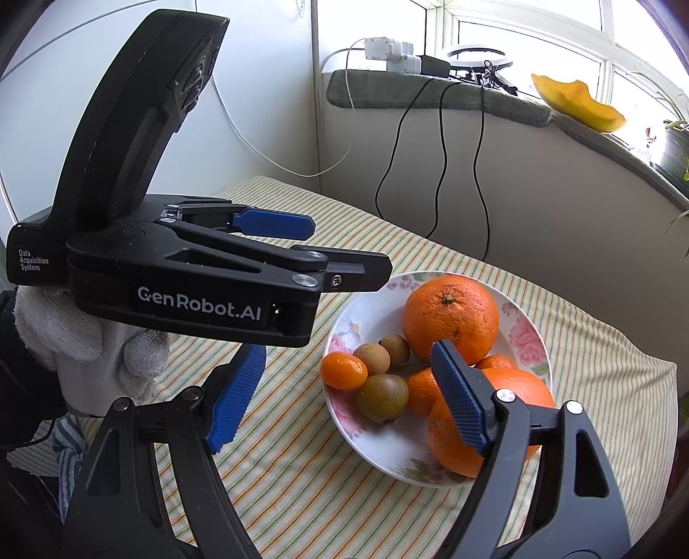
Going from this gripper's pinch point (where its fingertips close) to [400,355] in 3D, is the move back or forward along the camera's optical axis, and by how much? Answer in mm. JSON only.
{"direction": "forward", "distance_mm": 53}

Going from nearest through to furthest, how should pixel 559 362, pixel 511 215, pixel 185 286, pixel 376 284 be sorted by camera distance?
pixel 185 286 < pixel 376 284 < pixel 559 362 < pixel 511 215

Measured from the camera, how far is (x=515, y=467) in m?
0.041

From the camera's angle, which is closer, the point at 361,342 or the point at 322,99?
the point at 361,342

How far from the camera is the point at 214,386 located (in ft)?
0.245

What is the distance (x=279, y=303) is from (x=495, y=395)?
7.5 centimetres

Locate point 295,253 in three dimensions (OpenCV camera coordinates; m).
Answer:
(-0.017, -0.006, 0.090)

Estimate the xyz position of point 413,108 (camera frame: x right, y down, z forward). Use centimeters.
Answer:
(11.4, -27.5, 37.4)

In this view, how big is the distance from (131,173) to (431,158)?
43.2cm

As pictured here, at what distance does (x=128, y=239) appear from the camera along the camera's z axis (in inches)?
2.37

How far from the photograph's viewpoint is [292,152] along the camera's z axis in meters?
0.536

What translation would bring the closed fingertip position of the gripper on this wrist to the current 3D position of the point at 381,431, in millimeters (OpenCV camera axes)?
(22, 67, 19)

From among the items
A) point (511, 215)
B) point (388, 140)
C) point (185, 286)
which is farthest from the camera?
point (388, 140)

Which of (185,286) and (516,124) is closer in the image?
(185,286)

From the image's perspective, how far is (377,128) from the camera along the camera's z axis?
44.1 centimetres

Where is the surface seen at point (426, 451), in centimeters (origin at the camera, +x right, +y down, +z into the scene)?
(5.2, 11.6, 13.6)

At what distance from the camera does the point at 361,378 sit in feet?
0.487

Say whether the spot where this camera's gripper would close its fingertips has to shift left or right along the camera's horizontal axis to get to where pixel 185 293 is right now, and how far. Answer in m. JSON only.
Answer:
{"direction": "left", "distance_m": 0.043}

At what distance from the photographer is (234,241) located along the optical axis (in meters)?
0.079

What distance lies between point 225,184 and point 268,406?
1.364 ft

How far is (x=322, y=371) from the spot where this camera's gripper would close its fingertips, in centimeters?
3.9

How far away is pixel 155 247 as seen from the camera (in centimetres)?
6.2

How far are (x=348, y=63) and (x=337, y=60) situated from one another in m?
0.035

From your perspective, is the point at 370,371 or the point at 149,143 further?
the point at 370,371

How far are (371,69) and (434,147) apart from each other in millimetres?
205

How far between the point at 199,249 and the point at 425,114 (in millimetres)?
427

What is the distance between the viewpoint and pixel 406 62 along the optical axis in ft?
1.166
